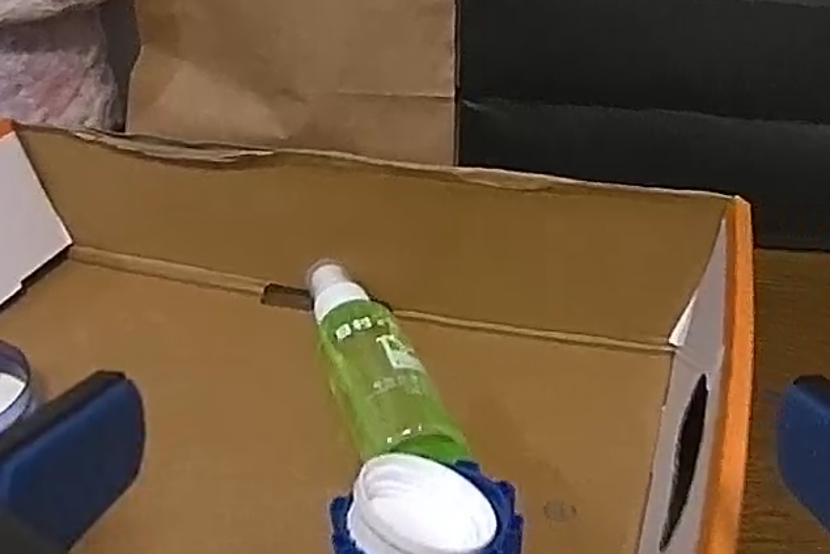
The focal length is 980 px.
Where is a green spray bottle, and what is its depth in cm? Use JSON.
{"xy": [384, 392], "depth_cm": 30.4}
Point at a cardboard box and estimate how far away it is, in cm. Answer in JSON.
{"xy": [580, 326], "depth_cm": 38.0}
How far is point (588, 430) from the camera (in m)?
0.331
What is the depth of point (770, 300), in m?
0.413
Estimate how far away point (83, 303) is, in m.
0.403
